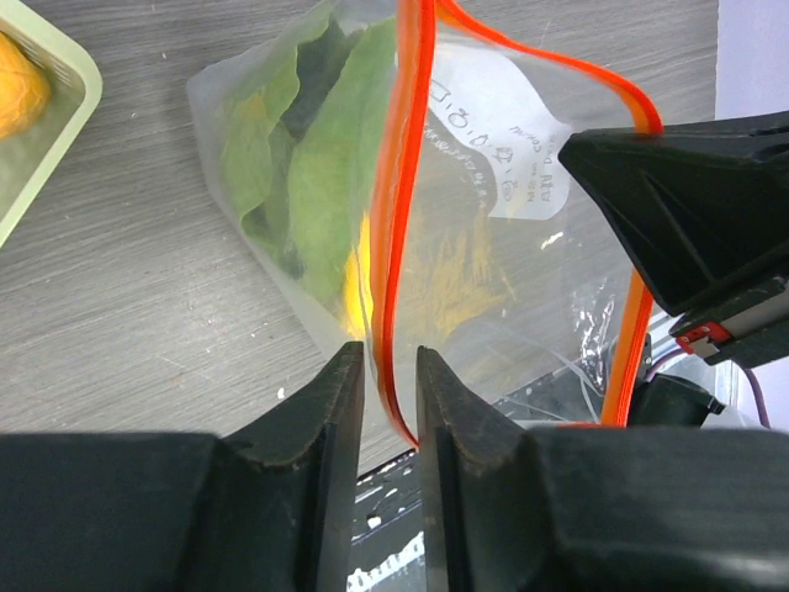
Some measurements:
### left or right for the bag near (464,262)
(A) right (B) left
A

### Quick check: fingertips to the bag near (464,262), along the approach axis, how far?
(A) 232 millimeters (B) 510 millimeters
A

